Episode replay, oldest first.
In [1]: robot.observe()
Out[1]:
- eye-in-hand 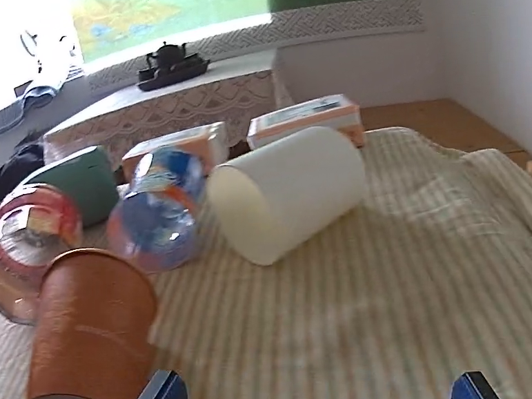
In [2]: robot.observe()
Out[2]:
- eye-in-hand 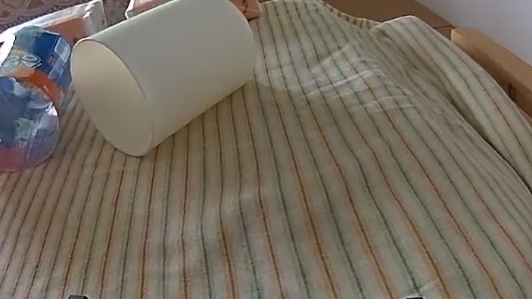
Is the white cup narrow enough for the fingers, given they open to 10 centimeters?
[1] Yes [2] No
1
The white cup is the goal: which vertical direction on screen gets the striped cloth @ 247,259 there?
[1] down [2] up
2
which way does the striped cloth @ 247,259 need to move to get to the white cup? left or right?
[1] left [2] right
1
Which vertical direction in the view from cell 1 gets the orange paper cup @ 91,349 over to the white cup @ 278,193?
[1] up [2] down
1
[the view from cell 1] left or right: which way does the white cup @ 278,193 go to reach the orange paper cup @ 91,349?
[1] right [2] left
2
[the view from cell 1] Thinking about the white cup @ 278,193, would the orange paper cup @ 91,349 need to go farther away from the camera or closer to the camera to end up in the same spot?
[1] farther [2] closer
1
